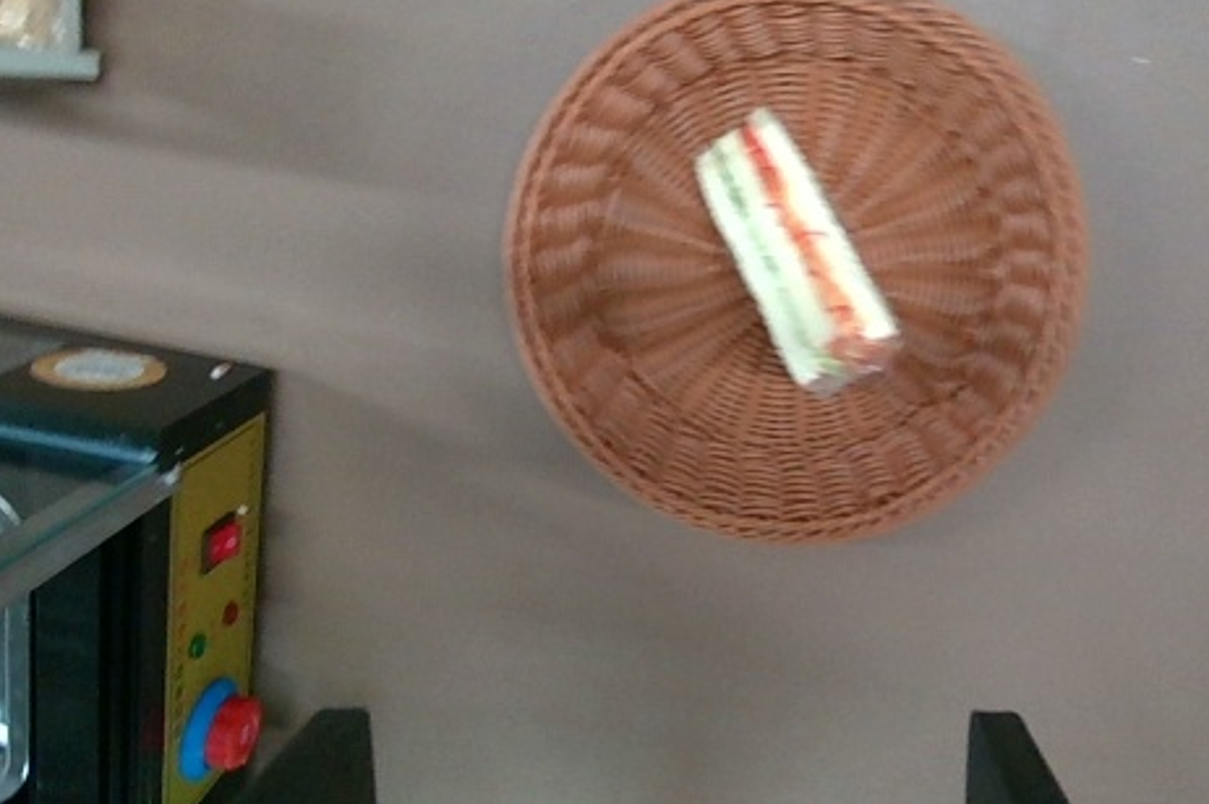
**Viewed upside down, would the sandwich look higher in the photo than the red button at x=223, y=544?**
no

**If the image were wrongly displayed as its mirror image, which way would one look from the red button at x=223, y=544 to find the sandwich, right or left?**
left

**Nudge the sandwich a little leftward in the picture: are the red button at x=223, y=544 and the sandwich then further apart or closer together?**
closer together

**If someone wrote a plus sign in front of their answer for the length of the round reddish-brown basket at x=614, y=361 minus the length of the sandwich, did they err?**
no

**If the image is read out row by row starting from the top, is the red button at x=223, y=544 reached before the sandwich?**
no

**If you could just squeeze the round reddish-brown basket at x=614, y=361 through an opening, would the sandwich make it through that same opening?**
yes

